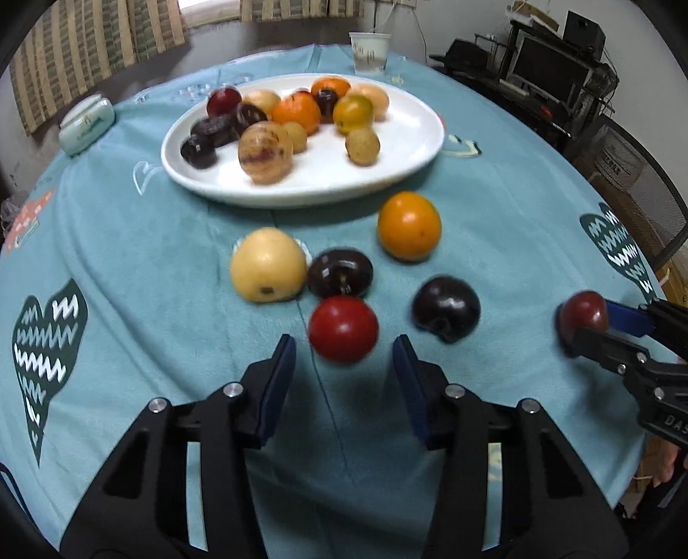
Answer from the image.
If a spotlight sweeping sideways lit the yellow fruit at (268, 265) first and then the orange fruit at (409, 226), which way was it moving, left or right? right
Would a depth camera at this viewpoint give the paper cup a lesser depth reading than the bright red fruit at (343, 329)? no
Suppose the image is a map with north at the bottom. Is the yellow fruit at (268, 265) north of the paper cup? yes
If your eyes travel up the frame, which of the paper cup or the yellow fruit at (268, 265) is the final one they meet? the paper cup
